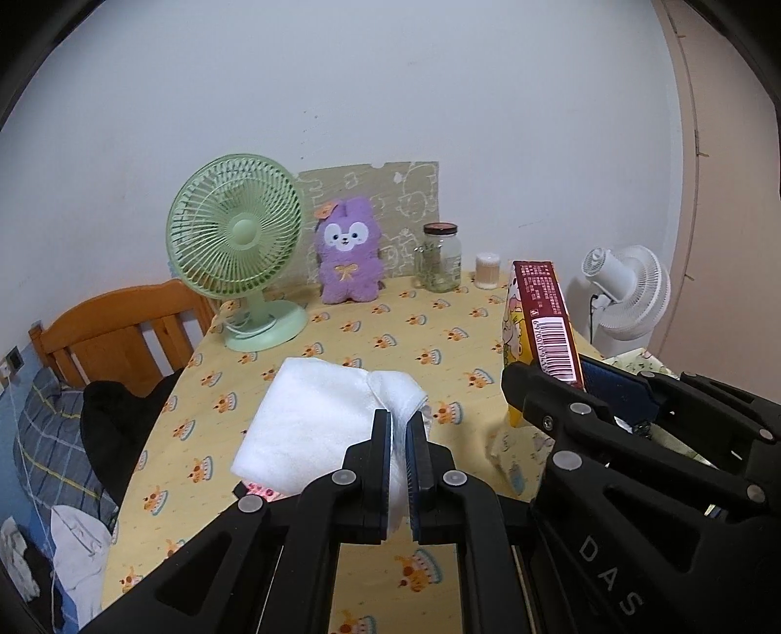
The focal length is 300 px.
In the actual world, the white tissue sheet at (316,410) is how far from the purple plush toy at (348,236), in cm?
My estimate is 50.7 cm.
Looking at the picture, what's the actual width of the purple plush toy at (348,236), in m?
Around 0.124 m, I'd say.
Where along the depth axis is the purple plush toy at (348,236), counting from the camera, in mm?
Roughly 571 mm from the viewpoint.
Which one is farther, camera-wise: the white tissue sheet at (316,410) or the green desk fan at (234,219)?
The green desk fan, by depth.
